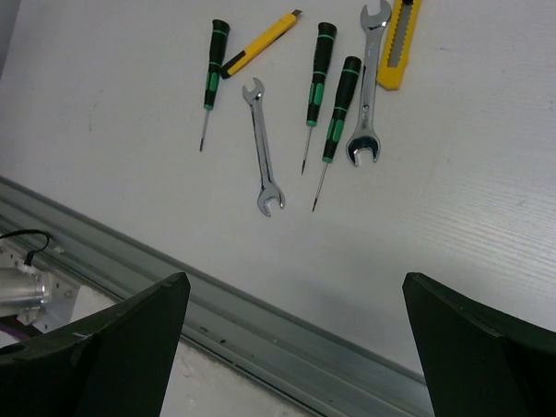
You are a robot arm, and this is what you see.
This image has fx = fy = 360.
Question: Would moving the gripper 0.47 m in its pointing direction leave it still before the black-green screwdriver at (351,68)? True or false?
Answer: false

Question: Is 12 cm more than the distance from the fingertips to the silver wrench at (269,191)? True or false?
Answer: false

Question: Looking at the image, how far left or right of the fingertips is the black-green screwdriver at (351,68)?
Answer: I'd say 2.1 in to the right.

